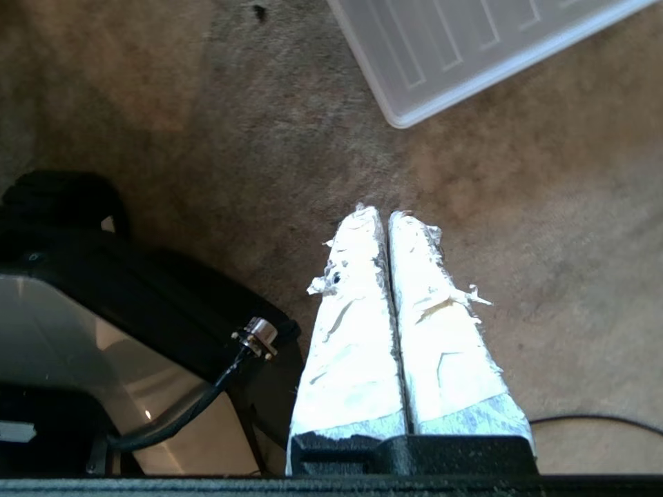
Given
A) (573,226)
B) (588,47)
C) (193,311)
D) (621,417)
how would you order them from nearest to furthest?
1. (193,311)
2. (588,47)
3. (573,226)
4. (621,417)

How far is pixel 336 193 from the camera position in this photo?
1.647 feet

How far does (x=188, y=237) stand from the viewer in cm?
54.7

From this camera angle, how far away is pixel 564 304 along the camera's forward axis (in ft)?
1.754

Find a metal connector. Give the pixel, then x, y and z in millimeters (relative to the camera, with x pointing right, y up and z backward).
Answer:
[257,334], at (-55, -64, -332)

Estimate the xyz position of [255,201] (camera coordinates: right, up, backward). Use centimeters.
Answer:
(-8.8, 5.4, -51.6)

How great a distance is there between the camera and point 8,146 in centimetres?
52.2

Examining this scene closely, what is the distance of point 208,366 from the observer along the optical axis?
328 millimetres

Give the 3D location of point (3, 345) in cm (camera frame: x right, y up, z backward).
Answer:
(-22.8, -6.8, -31.3)

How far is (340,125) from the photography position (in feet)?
1.545

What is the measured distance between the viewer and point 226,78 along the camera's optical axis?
0.463 metres

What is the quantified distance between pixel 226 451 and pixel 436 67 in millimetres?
358

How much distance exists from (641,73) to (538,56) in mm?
152

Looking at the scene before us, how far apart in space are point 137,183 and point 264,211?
0.152 meters

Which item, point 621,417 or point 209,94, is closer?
point 209,94

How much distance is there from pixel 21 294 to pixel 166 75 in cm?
27.8

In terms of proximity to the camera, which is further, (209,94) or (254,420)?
(209,94)

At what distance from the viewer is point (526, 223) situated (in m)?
0.493

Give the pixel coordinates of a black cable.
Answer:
(192, 414)
